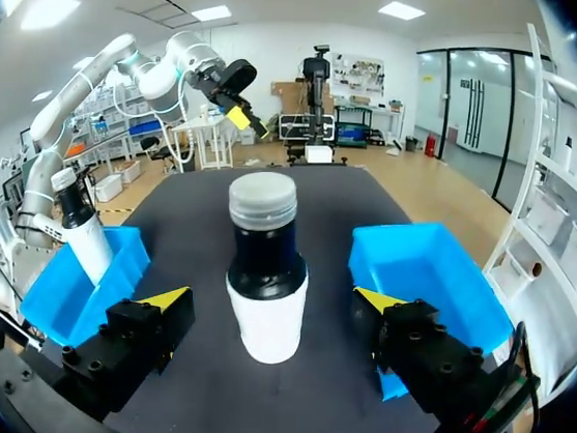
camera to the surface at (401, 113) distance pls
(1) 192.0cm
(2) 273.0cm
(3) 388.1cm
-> (3) 388.1cm
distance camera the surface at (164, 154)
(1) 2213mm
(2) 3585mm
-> (1) 2213mm
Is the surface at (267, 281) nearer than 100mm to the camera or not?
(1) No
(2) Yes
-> (1) No
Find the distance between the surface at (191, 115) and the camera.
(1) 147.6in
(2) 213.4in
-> (1) 147.6in
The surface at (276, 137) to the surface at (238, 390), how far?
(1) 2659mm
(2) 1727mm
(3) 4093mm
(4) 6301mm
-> (3) 4093mm
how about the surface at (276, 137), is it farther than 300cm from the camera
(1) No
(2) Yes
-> (2) Yes
